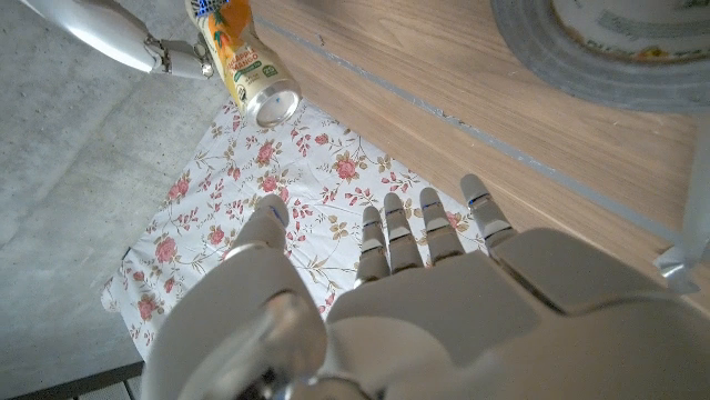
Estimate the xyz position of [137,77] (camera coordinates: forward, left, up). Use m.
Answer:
(0.769, 0.684, 0.386)

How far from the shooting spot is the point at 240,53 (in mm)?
231

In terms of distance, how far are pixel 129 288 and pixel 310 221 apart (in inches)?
25.79

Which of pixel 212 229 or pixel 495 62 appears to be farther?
pixel 212 229

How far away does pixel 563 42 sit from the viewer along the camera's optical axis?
0.134 metres

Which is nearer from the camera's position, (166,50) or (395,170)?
(166,50)

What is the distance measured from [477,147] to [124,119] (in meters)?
1.051

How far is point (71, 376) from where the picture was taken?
112.7 cm

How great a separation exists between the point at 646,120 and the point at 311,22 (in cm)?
41.3

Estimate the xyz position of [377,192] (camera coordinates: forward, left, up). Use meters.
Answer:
(0.614, -0.055, 0.044)

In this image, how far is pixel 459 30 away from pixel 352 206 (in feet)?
1.429

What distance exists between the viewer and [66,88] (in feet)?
2.211

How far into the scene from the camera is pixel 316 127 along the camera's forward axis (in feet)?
2.397

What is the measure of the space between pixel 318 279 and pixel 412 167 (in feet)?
1.091

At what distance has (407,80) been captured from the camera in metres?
0.336

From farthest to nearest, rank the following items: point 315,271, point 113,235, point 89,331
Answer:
point 89,331
point 113,235
point 315,271

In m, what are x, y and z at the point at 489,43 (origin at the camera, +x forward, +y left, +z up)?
(0.214, -0.117, 0.134)

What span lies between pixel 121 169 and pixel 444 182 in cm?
107.6

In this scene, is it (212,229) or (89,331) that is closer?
(212,229)

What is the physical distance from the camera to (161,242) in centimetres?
79.0

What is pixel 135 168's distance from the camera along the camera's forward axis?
2.941ft

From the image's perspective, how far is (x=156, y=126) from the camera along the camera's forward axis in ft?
2.880

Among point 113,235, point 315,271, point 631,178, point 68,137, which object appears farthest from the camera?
point 113,235
